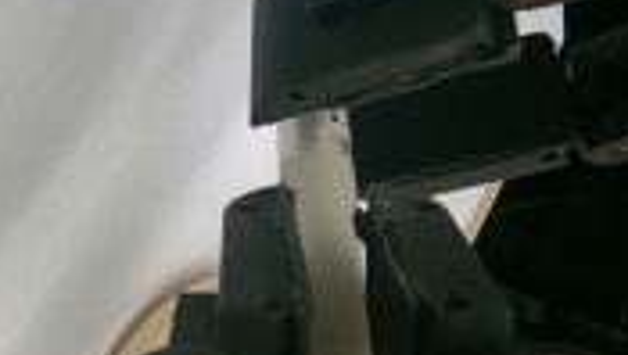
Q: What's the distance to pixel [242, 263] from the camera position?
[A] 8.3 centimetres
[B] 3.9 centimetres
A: A
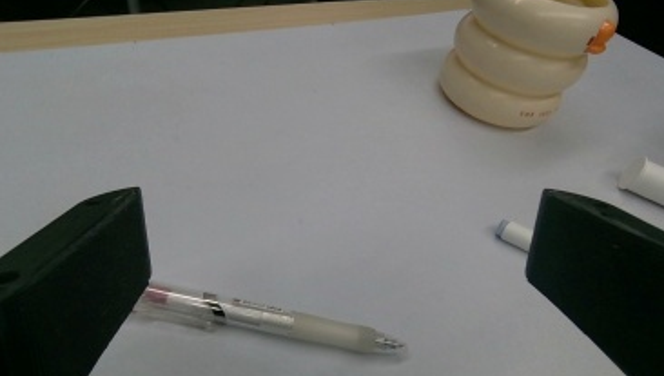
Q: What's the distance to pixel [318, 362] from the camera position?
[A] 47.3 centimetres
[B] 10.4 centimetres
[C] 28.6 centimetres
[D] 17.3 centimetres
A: D
